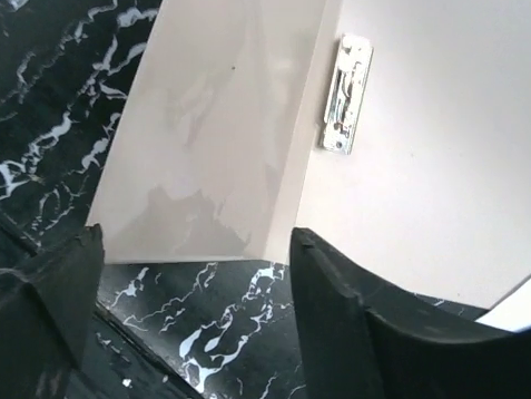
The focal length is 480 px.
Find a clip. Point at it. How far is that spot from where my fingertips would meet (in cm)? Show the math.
Where the fingertips would meet: pixel (192, 239), depth ~ 14.9 cm
Clip: pixel (353, 60), depth ~ 42.0 cm
Ahead = object depth - fingertip depth = 42.0 - 14.9 = 27.1 cm
Right of the fingertips ~ 12.6 cm
Down from the fingertips ~ -12.3 cm
Total distance = sqrt(ahead**2 + right**2 + down**2) = sqrt(27.1**2 + 12.6**2 + (-12.3)**2) = 32.3 cm
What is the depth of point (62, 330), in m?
0.110
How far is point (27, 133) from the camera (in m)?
0.385
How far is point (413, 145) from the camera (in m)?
0.429
